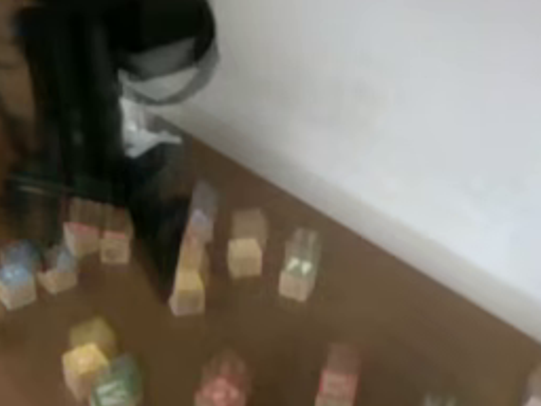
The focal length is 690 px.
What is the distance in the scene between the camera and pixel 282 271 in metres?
0.712

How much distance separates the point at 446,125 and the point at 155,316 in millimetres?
349

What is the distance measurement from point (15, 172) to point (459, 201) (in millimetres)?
442

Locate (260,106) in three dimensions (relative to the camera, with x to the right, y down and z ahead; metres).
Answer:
(-0.013, -0.127, 0.911)

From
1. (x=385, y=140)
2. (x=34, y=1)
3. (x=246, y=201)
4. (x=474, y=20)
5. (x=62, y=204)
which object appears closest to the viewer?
(x=34, y=1)

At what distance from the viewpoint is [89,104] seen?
42.7cm

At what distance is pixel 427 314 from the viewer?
710mm

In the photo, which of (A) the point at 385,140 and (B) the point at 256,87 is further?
(B) the point at 256,87

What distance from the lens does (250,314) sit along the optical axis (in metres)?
0.690

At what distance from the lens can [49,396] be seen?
0.577 m

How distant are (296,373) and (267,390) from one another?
0.035 metres

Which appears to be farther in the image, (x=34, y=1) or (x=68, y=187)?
(x=68, y=187)

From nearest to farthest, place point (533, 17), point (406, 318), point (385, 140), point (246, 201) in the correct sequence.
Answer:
point (533, 17), point (406, 318), point (385, 140), point (246, 201)

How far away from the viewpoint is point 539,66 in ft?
1.979

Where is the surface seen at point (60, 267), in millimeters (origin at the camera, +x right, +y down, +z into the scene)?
(-216, 66, 697)

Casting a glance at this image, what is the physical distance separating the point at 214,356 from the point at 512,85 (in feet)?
1.210

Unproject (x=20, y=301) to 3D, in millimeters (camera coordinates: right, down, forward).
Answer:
(-249, 98, 672)

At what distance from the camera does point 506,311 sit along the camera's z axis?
27.84 inches

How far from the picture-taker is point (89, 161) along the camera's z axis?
44.5 centimetres

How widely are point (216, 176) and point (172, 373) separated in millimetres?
380

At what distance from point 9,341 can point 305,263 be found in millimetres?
301

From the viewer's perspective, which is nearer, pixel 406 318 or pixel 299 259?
pixel 406 318

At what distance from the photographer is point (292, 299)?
2.348 feet
